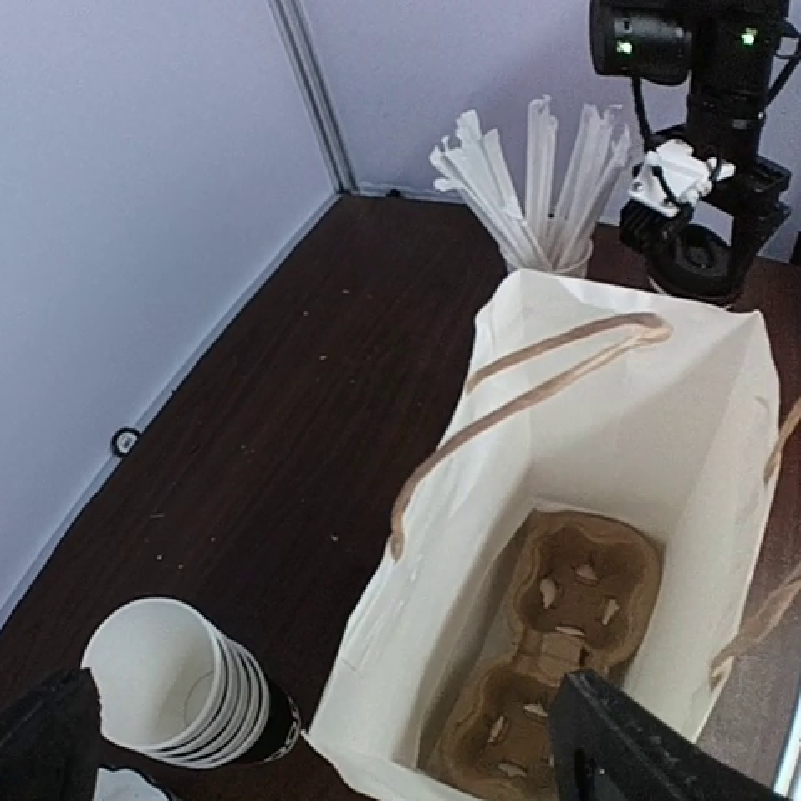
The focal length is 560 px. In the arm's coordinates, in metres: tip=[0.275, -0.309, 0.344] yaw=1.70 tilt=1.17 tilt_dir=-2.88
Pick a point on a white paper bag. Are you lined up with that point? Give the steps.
White paper bag: at (658, 442)
Going straight down, the gripper lands at: (463, 788)
Offset right in the picture ≈ 0.146 m
Offset up in the picture ≈ 0.152 m
Picture right, in the arm's axes = (cos(yaw), sin(yaw)) = (cos(1.70), sin(1.70)) = (-0.129, 0.992)
Picture up, in the arm's axes = (-sin(yaw), cos(yaw)) = (-0.992, -0.129)
Move = offset right × picture right + offset up × picture up = 0.146 × (-0.129, 0.992) + 0.152 × (-0.992, -0.129) = (-0.170, 0.125) m
New position = tip + move = (0.275, -0.309) + (-0.170, 0.125) = (0.105, -0.184) m
Distance to move = √((-0.170)² + 0.125²) = 0.211 m
Lined up (within 0.02 m)? 0.211 ≥ 0.02, so no
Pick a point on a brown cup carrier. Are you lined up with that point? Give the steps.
Brown cup carrier: at (582, 591)
Going straight down, the gripper lands at: (463, 788)
Offset right in the picture ≈ 0.108 m
Offset up in the picture ≈ 0.135 m
Picture right, in the arm's axes = (cos(yaw), sin(yaw)) = (cos(1.70), sin(1.70)) = (-0.129, 0.992)
Picture up, in the arm's axes = (-sin(yaw), cos(yaw)) = (-0.992, -0.129)
Move = offset right × picture right + offset up × picture up = 0.108 × (-0.129, 0.992) + 0.135 × (-0.992, -0.129) = (-0.148, 0.090) m
New position = tip + move = (0.275, -0.309) + (-0.148, 0.090) = (0.127, -0.219) m
Distance to move = √((-0.148)² + 0.090²) = 0.173 m
Lined up (within 0.02 m)? 0.173 ≥ 0.02, so no
